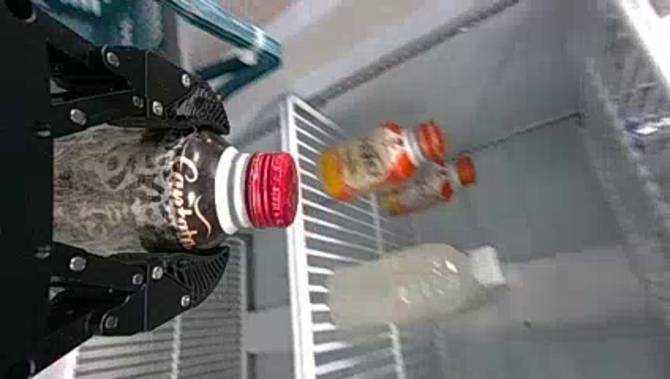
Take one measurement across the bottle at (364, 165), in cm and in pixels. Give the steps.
Physical span ~ 13.0 cm
Endpoints: (323, 185), (439, 131)
Apparent span = sqrt((439 - 323)**2 + (185 - 131)**2) = 128 px
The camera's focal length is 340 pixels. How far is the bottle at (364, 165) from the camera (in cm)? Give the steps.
Distance from the camera = focal length * physical span / apparent span = 340 * 13.0 / 128 = 34.5 cm
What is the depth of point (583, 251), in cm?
46.6
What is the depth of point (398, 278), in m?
0.288
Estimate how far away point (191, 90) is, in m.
0.157
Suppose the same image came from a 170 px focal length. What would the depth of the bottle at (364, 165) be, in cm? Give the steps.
Distance from the camera = focal length * physical span / apparent span = 170 * 13.0 / 128 = 17.3 cm
